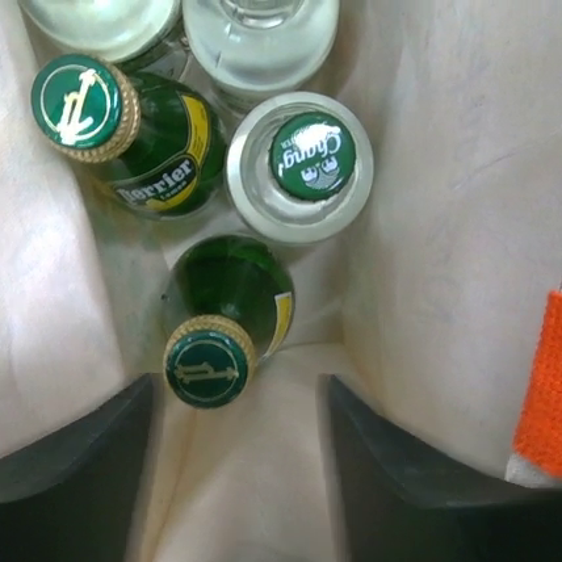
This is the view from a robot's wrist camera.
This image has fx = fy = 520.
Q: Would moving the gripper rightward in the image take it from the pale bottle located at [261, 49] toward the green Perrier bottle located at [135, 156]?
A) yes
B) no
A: B
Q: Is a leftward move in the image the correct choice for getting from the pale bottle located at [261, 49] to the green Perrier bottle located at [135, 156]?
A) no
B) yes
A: B
